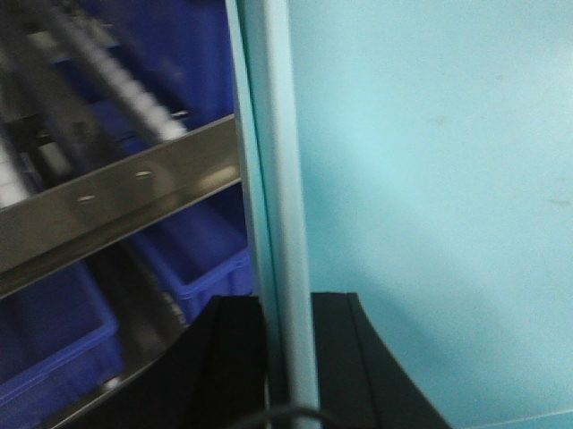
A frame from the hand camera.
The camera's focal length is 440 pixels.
If I'm looking through this camera, how far away is the pale sky-blue bin at (429, 178) in cm? Leave out the unit.

15.6

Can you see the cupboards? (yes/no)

no

